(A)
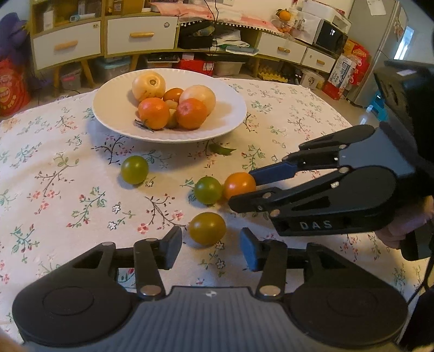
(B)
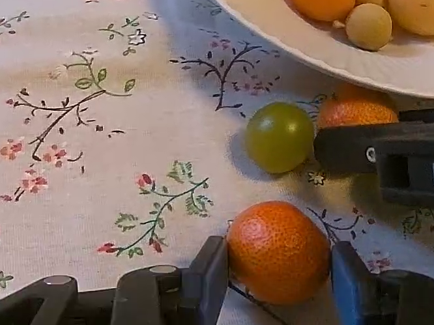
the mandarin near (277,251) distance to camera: 5.7 in
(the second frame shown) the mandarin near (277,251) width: 1.4 in
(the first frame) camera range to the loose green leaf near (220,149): 10.2 in
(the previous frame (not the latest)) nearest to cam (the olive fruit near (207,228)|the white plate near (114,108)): the olive fruit
